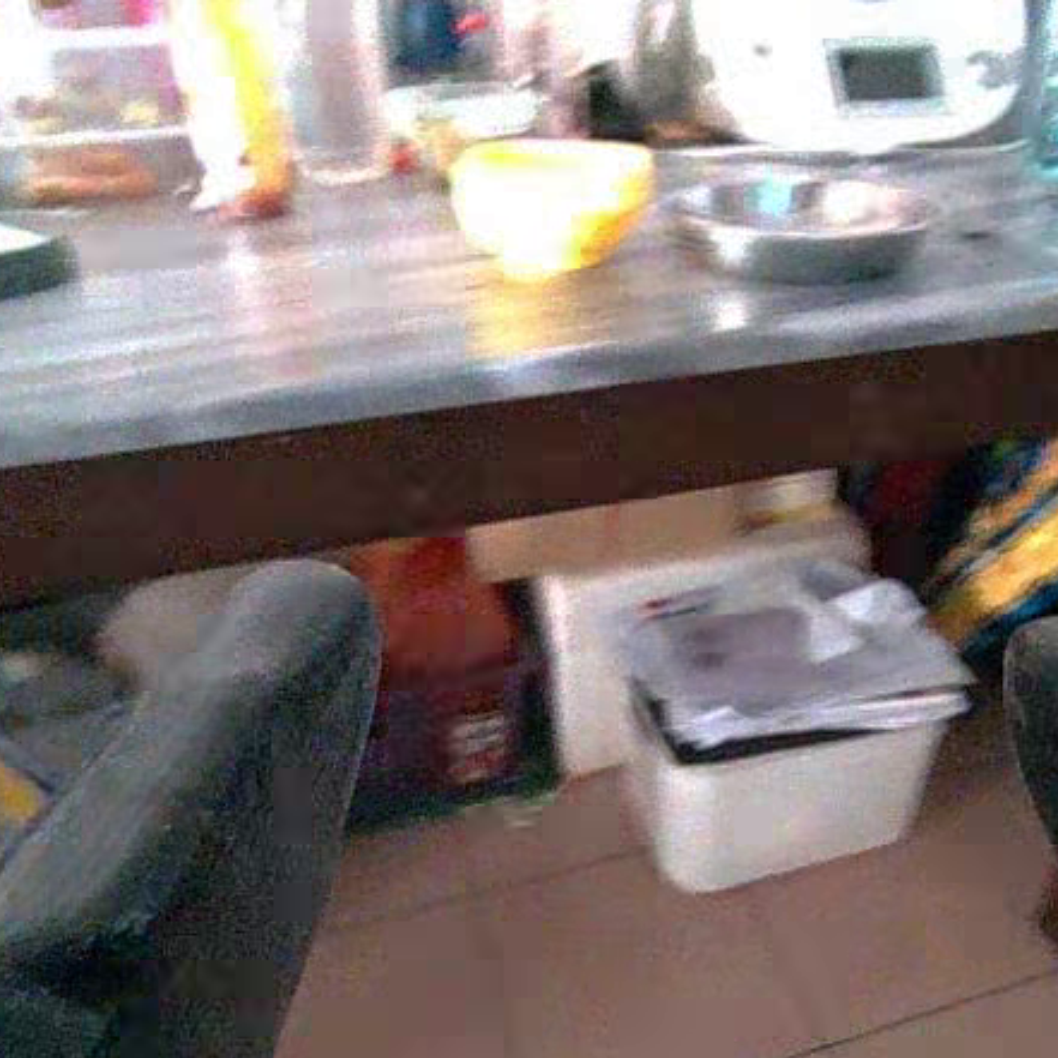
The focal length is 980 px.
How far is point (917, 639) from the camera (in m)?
1.003
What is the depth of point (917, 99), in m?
0.839
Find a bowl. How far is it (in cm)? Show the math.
Pixel: (548, 205)
Endpoints: (454, 209), (644, 209)
Apparent size = 644 - 454 = 190 px
Actual size ~ 10.6 cm
Distance from the camera = focal length * actual size / apparent size = 980 * 10.6 / 190 = 54.7 cm
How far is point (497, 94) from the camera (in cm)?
80.9
